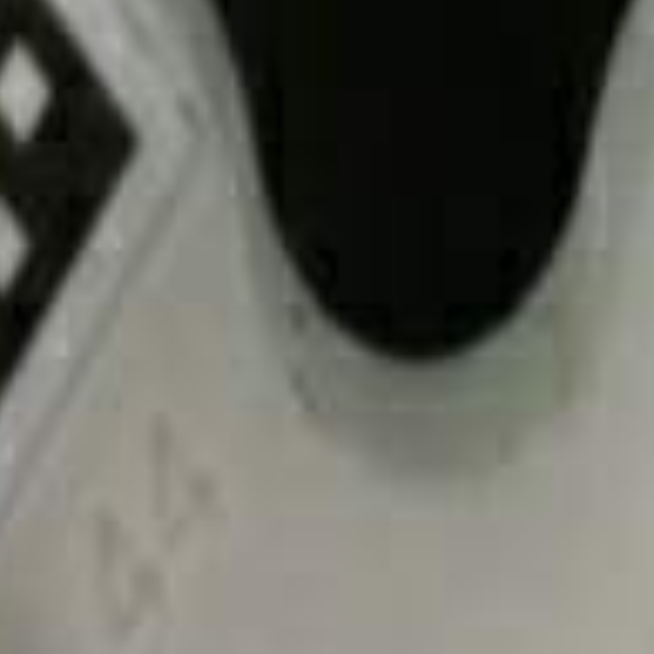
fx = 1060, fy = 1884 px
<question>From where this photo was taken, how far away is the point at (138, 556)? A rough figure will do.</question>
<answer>7 centimetres.</answer>
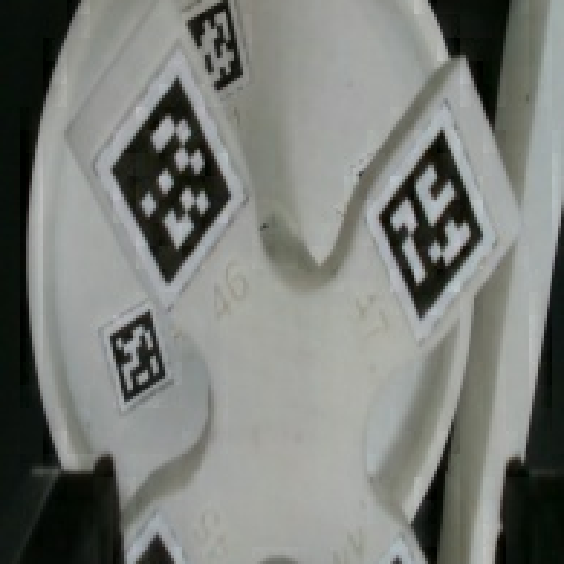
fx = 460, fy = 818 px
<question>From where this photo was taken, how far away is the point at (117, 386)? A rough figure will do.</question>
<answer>22 centimetres.</answer>
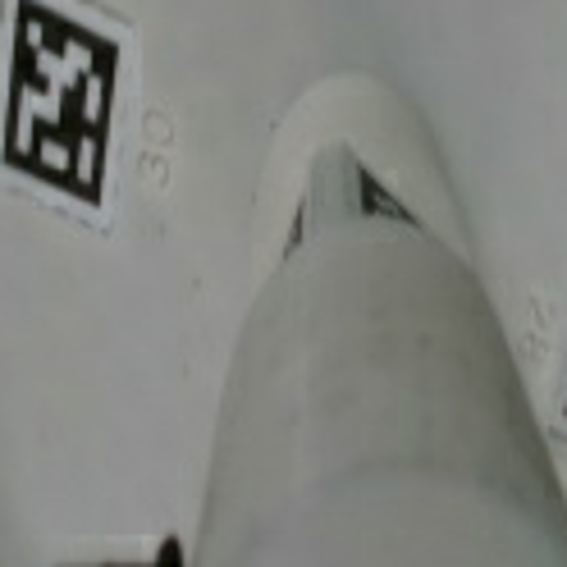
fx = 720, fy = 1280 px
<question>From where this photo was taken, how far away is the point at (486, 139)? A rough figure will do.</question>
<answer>15 centimetres.</answer>
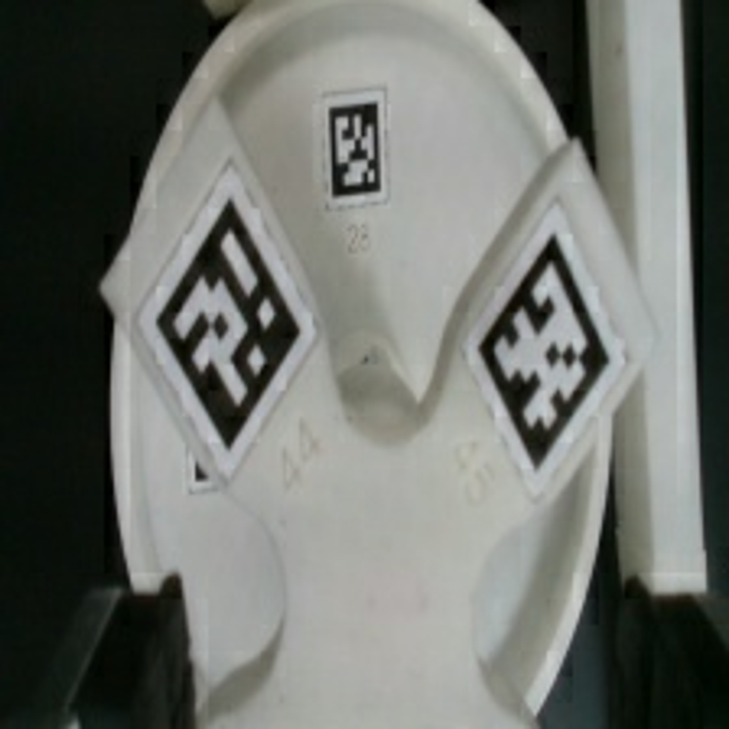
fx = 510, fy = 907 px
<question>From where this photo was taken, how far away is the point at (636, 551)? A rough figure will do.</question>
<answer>22 centimetres.</answer>
